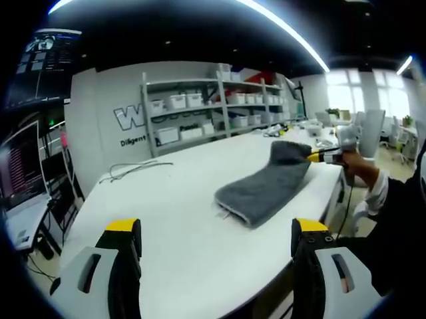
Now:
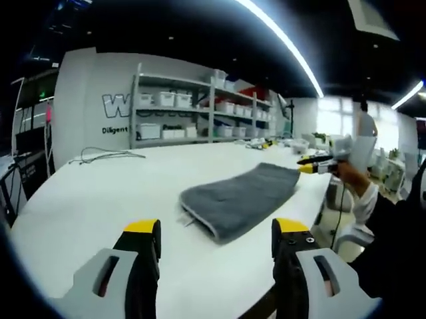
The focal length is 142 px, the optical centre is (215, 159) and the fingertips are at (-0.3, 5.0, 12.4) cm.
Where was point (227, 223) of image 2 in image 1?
[256, 211]
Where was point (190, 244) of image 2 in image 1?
[229, 232]
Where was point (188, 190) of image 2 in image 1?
[221, 189]
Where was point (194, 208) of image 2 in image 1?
[228, 203]
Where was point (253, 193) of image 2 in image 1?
[274, 183]
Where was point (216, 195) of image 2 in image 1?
[245, 190]
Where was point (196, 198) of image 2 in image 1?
[228, 195]
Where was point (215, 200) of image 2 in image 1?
[245, 194]
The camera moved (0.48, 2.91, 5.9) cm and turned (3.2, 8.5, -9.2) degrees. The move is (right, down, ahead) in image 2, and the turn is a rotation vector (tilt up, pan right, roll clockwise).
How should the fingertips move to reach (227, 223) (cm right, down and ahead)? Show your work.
Same point in image 1: (256, 211)
Lens distortion: small
Without the rotation = (256, 211) rotated by (-3.2, -8.5, 9.2) degrees = (225, 223)
Shift in x = 225 − 227 = -2 px, too small to triangulate
Estimated depth ≈ 21.3 cm
Right of the camera ≈ 2.0 cm
Down from the camera ≈ 10.4 cm
Offset = (right, down, depth) − fingertips = (2.0, 10.4, 21.3) − (-0.3, 5.0, 12.4) = (2.3, 5.4, 8.9) cm
Is that point where the fingertips would close? no
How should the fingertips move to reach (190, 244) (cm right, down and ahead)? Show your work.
Same point in image 1: (229, 232)
Lens distortion: too large to triangulate
Estimated depth ≈ 18.6 cm
Right of the camera ≈ -3.8 cm
Down from the camera ≈ 13.1 cm
Offset = (right, down, depth) − fingertips = (-3.8, 13.1, 18.6) − (-0.3, 5.0, 12.4) = (-3.5, 8.1, 6.2) cm
Is that point where the fingertips would close? no
